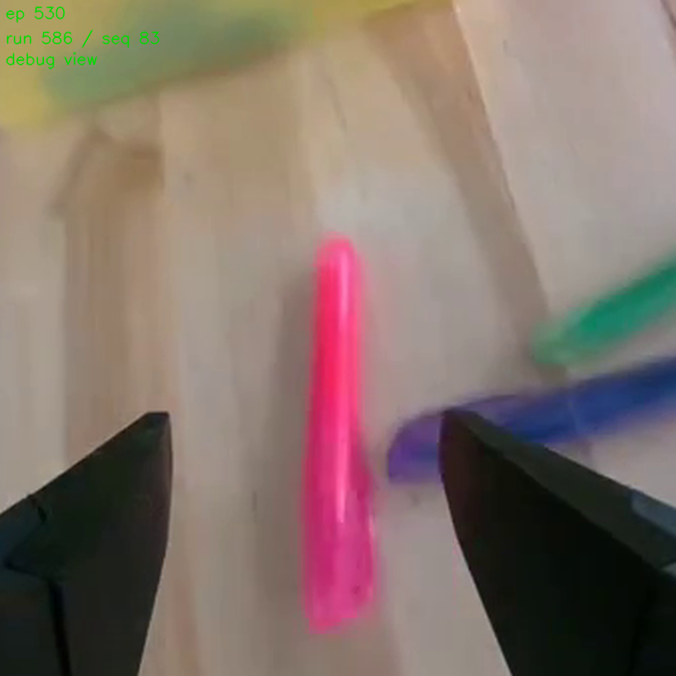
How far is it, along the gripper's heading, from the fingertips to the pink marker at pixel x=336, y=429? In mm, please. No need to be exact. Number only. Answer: 34
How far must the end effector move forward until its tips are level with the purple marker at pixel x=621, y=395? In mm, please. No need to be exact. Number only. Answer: 23
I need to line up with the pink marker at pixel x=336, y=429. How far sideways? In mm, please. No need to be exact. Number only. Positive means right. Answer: 7
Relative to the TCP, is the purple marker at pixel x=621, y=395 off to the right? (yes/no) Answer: yes
